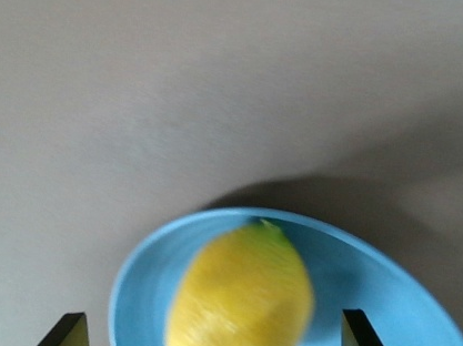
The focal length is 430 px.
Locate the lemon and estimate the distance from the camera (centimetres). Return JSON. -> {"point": [240, 318], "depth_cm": 17.2}
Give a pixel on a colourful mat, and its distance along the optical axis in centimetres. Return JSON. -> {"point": null, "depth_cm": null}
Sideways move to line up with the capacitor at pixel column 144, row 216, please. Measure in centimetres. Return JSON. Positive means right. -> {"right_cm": null}
